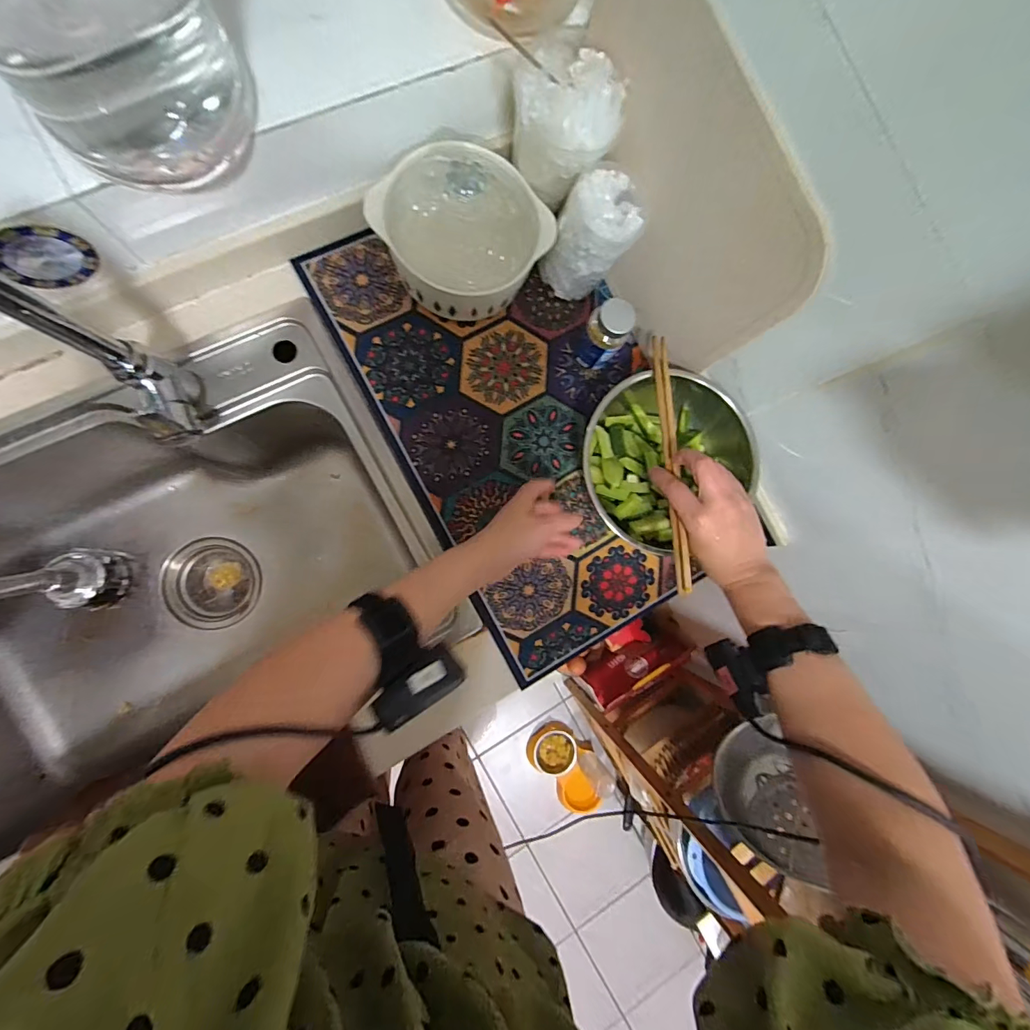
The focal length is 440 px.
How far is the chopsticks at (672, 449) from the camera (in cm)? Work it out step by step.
Edge pixels: (657, 336), (686, 593)
Real span: about 27.8 cm
Apparent span = sqrt((686 - 657)^2 + (593 - 336)^2) = 259 px
Depth = focal length * real span / apparent span = 440 * 27.8 / 259 = 47.2 cm
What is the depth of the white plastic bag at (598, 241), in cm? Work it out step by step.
Edge pixels: (624, 173), (561, 299)
Real span: about 16.6 cm
Apparent span = sqrt((624 - 561)^2 + (299 - 173)^2) = 141 px
Depth = focal length * real span / apparent span = 440 * 16.6 / 141 = 51.8 cm
